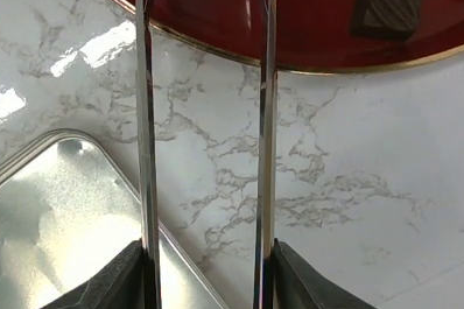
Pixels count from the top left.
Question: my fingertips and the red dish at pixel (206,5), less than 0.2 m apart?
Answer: Yes

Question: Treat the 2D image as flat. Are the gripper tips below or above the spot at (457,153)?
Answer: Below

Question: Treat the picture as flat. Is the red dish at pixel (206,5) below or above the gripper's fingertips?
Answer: Above

